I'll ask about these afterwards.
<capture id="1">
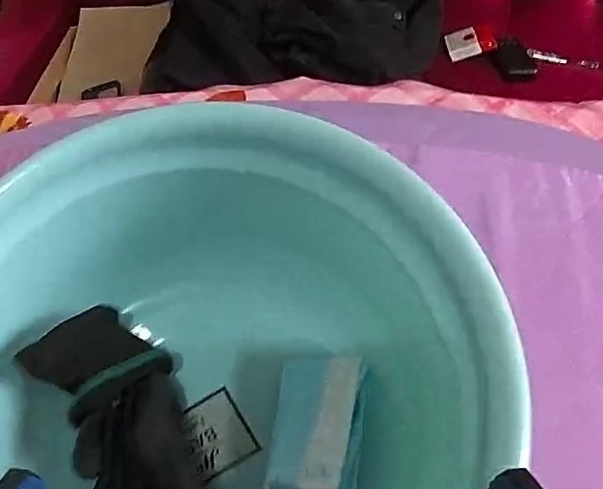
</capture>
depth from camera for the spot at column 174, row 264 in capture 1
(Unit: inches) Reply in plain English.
11.0 inches or so.
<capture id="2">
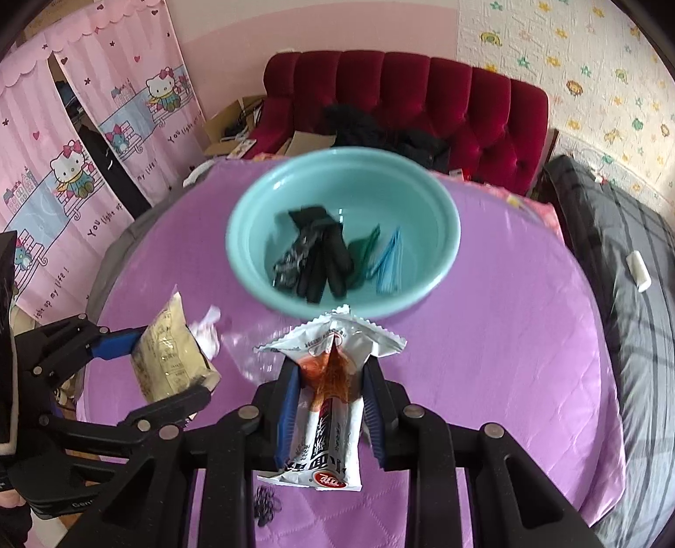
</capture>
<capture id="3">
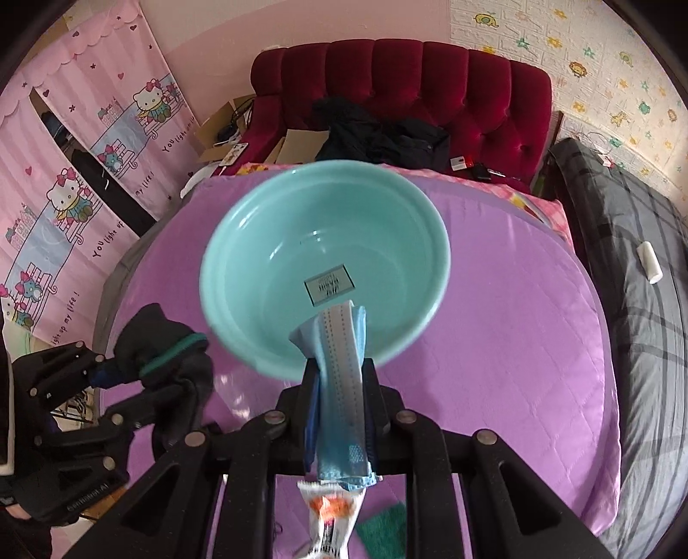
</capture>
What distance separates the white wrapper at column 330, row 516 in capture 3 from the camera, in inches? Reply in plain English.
It's 8.2 inches away.
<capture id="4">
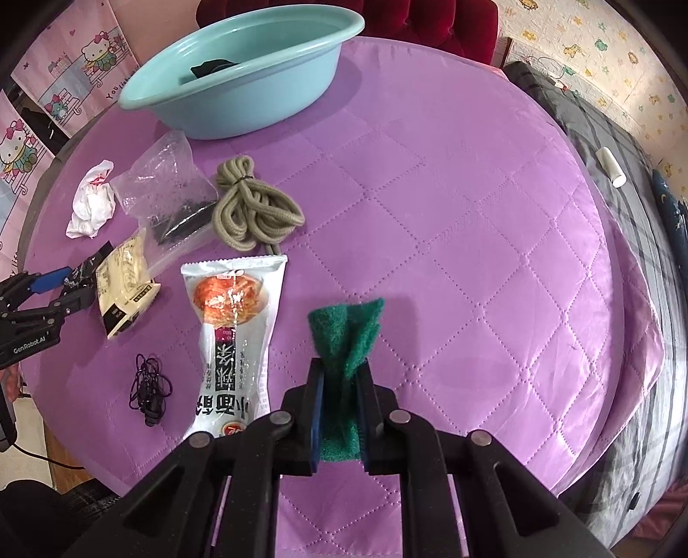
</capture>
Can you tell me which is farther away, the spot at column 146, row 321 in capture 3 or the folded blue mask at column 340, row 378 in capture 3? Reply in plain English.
It's the spot at column 146, row 321 in capture 3.
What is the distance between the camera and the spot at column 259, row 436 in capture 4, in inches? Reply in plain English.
It's roughly 2.5 inches from the lens.
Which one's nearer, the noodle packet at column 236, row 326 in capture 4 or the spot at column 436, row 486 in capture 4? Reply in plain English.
Pretty sure it's the spot at column 436, row 486 in capture 4.
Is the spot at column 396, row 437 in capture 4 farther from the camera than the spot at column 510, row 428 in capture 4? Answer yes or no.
no
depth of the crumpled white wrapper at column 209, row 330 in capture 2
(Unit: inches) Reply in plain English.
11.9 inches.
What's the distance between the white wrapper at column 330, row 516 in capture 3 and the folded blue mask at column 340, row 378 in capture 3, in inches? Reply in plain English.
It comes to 8.7 inches.
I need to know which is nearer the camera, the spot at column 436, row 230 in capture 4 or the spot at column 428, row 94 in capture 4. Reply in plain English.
the spot at column 436, row 230 in capture 4
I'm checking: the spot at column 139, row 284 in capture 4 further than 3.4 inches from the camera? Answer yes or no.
yes
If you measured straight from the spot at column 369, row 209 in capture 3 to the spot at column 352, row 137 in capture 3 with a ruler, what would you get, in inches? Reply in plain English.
That's roughly 24.0 inches.
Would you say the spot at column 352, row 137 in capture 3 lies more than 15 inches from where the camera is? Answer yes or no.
yes
